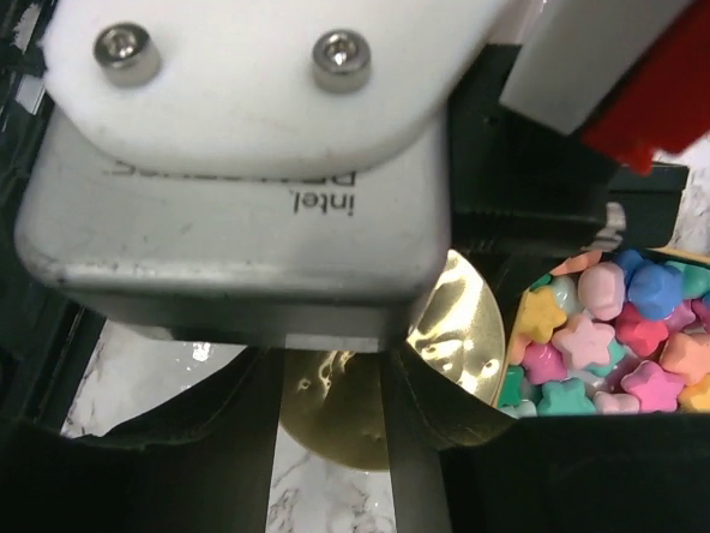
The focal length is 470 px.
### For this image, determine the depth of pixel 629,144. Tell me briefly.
38 mm from the camera.

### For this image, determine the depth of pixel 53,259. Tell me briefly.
42 mm from the camera.

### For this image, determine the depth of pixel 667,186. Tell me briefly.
96 mm from the camera.

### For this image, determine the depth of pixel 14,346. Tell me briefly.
221 mm from the camera.

